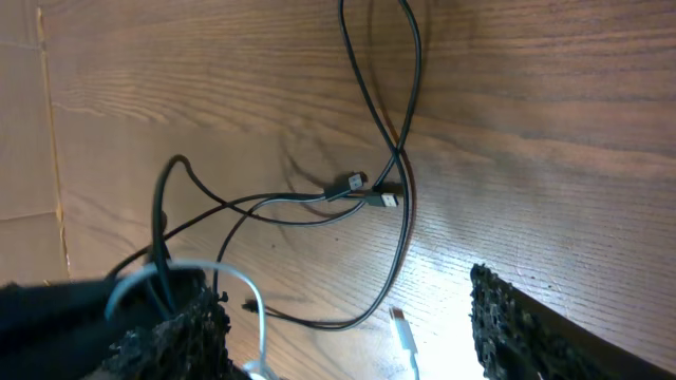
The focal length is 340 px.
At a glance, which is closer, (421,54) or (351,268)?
(421,54)

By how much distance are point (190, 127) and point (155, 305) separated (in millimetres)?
380

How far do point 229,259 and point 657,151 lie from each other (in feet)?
1.461

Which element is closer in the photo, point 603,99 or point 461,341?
point 603,99

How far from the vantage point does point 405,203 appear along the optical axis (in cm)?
30.4

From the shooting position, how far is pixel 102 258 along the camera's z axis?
737 mm

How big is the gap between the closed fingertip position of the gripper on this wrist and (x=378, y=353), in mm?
287

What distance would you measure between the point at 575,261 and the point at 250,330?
15.33 inches

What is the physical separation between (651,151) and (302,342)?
0.370 metres

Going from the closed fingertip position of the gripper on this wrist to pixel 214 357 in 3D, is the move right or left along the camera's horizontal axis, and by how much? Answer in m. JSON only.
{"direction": "left", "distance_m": 0.032}

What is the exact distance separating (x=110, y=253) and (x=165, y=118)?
1.237 ft

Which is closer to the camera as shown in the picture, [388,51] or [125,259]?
[388,51]

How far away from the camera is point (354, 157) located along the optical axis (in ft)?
1.084

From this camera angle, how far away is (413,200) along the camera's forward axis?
300mm

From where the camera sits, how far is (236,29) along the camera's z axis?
400mm

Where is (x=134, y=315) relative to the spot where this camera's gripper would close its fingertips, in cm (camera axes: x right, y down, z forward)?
(-8.3, 1.8, 4.6)

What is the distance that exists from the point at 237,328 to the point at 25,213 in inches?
27.19

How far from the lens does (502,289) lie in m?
0.081

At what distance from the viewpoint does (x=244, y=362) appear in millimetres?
484

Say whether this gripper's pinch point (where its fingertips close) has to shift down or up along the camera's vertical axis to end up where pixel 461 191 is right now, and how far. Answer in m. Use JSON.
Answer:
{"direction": "up", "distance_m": 0.032}

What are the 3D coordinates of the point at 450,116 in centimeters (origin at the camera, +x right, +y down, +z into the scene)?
(9.2, -5.7, 27.2)

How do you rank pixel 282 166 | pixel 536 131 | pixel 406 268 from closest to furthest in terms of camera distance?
pixel 536 131 < pixel 406 268 < pixel 282 166

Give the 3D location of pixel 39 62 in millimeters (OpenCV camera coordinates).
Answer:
(-671, -286, 772)

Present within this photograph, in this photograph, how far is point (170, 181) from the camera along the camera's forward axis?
0.531m

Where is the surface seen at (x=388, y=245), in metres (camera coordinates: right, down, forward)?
(0.050, 0.053, 0.322)

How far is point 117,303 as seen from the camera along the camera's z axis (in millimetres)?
146

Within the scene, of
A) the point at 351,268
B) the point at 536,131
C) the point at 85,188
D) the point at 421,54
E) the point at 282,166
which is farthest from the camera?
the point at 85,188
